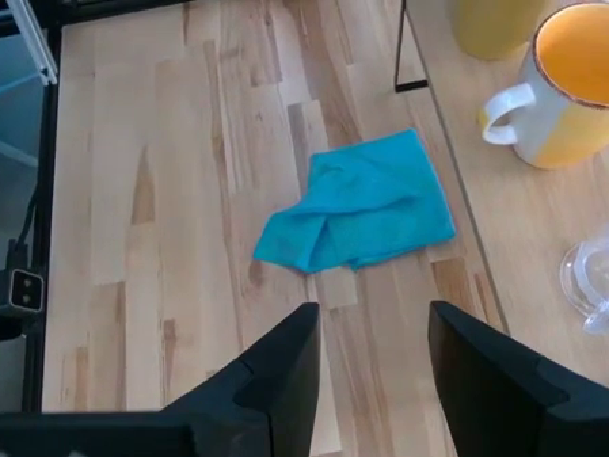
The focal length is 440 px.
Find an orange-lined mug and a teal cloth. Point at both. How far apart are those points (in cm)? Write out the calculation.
Orange-lined mug: pixel (596, 73), depth ~ 31.3 cm
Teal cloth: pixel (370, 214), depth ~ 51.2 cm
Gap across the image ~ 17.1 cm
Depth gap = 51.2 - 31.3 = 19.9 cm
Distance = sqrt(gap across the image**2 + depth gap**2) = sqrt(17.1**2 + 19.9**2) = 26.2 cm
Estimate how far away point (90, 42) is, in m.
0.656
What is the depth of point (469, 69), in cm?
41.3
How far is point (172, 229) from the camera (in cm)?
53.8
